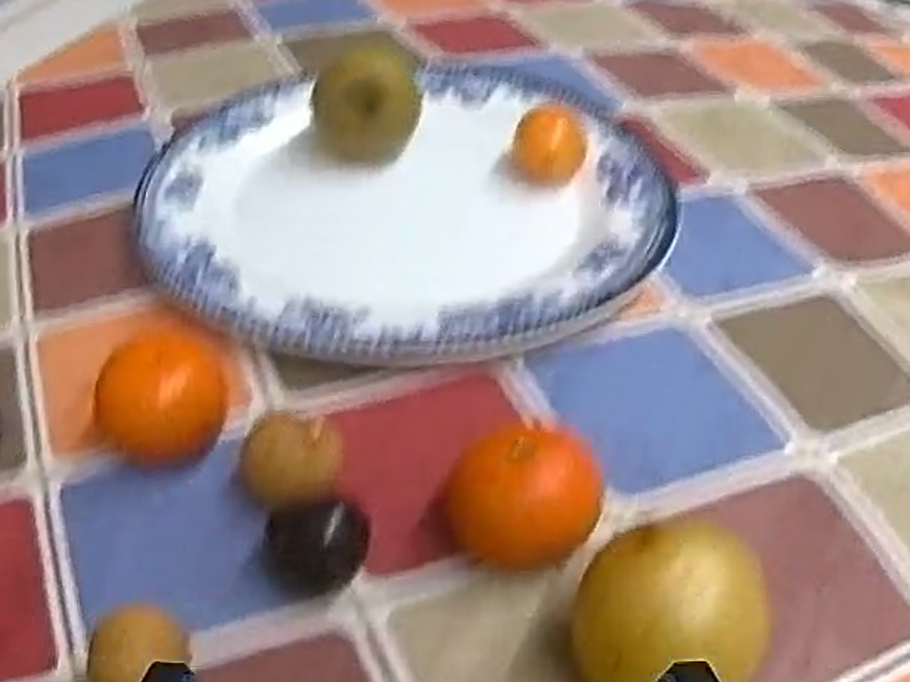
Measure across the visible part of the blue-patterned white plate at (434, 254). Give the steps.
True span ≈ 21.4 cm
Opposite edges: (134, 232), (676, 200)
Apparent span = √((676 - 134)² + (232 - 200)²) = 543 px
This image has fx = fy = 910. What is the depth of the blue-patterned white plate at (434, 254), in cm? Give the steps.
Depth = focal length · true span / apparent span = 910 · 21.4 / 543 = 35.9 cm
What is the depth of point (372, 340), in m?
0.289
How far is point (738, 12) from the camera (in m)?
0.554
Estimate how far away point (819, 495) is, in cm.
26.5
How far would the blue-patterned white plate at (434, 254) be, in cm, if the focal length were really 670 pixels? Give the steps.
Depth = focal length · true span / apparent span = 670 · 21.4 / 543 = 26.4 cm
